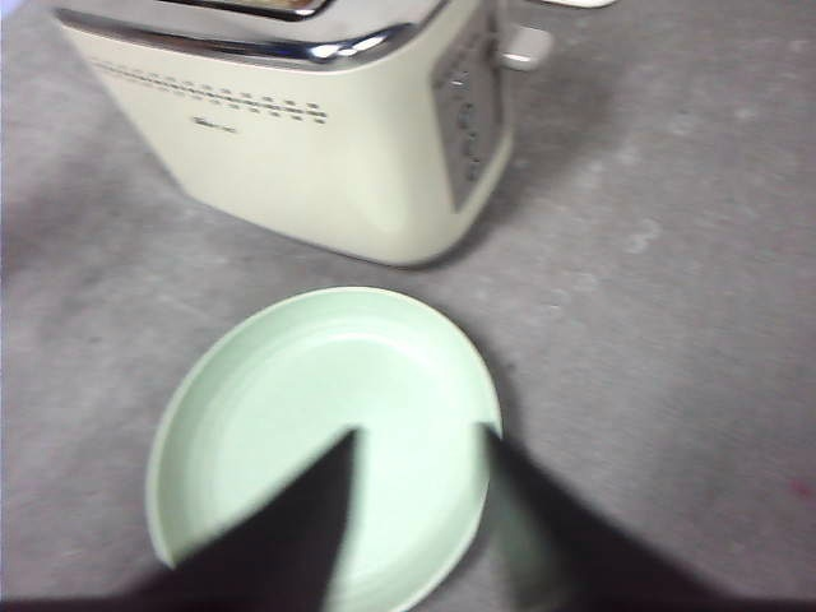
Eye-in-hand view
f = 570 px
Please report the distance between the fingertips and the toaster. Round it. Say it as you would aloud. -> Twenty centimetres
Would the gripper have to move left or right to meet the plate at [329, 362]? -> Left
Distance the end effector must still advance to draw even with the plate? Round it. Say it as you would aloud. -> Twenty-three centimetres
